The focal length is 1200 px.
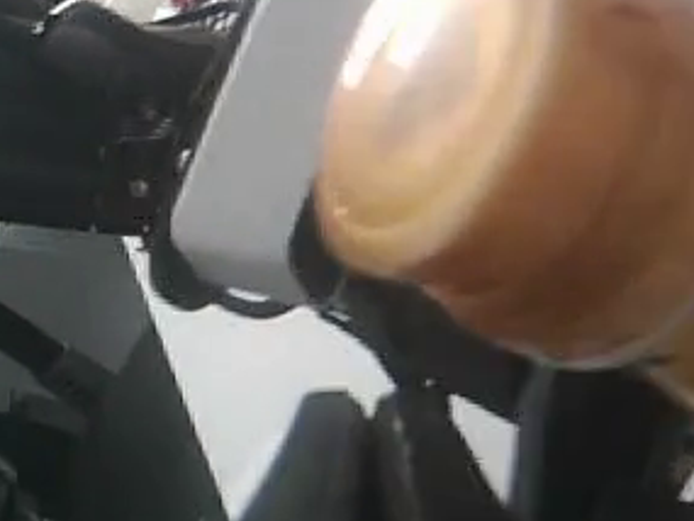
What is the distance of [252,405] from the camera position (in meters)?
0.601

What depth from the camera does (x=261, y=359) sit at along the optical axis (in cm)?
61.4

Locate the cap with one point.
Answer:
[519,132]

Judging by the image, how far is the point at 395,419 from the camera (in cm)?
11.0

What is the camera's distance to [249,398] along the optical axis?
606 mm

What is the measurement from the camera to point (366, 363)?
53.6cm

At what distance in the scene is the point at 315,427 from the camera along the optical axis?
10.8 cm
